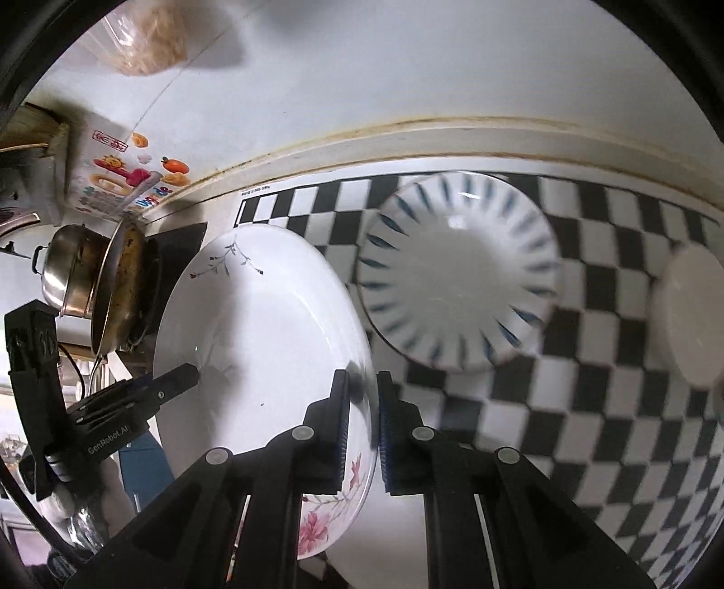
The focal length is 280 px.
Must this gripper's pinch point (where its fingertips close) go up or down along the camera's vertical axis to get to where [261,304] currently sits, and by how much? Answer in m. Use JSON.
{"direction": "up", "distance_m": 0.036}

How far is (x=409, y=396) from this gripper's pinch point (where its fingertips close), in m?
0.147

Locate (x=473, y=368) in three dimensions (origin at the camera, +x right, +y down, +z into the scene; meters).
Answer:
(0.098, 0.055, 0.221)

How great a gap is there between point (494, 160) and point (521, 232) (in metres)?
0.115

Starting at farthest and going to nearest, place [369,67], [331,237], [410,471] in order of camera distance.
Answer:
[331,237] > [369,67] > [410,471]

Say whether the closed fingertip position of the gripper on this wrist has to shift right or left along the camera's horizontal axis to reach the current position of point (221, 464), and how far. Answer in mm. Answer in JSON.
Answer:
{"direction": "left", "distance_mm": 39}

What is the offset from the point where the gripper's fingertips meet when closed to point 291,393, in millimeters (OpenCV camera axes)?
(-45, 21, 41)

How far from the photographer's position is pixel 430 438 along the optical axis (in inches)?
2.86

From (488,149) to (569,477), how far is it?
1.145 feet

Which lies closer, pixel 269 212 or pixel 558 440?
pixel 558 440

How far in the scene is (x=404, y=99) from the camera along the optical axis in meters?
0.208

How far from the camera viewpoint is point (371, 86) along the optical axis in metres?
0.196

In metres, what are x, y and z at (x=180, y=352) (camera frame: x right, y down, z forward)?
(-0.147, 0.040, 0.193)

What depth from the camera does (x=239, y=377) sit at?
0.622 ft

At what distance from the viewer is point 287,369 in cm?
17.2

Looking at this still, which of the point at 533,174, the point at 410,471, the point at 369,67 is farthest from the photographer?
the point at 533,174

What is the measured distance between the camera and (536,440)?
194mm

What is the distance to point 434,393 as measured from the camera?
0.813 ft

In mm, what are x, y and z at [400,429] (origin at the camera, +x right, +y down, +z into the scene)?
(13, 39, 80)

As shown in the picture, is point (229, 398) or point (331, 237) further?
point (331, 237)

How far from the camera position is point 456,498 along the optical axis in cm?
5.0

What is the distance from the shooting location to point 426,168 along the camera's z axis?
0.300 m

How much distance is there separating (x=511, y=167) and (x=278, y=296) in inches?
11.15

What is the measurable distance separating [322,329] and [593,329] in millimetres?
242

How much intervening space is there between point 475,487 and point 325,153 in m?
0.364

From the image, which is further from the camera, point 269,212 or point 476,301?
point 269,212

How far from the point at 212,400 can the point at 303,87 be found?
0.955 feet
